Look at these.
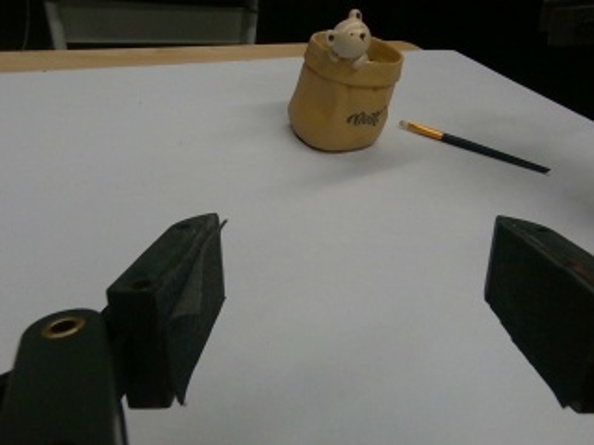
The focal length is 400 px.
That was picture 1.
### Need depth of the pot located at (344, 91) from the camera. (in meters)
0.309 m

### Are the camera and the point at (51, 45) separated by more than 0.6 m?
Yep

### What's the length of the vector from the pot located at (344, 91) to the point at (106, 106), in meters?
0.195 m

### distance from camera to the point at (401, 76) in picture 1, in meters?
0.521 m

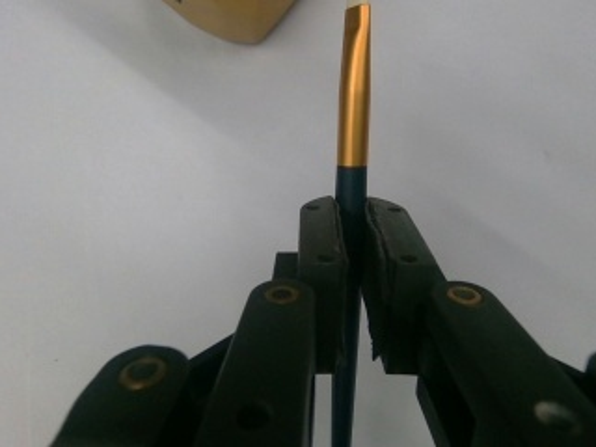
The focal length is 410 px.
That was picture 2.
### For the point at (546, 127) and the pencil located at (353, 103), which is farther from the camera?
The point at (546, 127)

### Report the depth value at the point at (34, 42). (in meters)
0.189 m

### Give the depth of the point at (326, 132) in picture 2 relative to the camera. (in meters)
0.168 m

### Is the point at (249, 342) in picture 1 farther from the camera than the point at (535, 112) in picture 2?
Yep

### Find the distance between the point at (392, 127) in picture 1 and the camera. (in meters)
0.405 m

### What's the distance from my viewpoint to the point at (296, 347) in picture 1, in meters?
0.197 m

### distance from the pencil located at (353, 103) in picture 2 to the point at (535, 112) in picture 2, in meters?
0.116 m

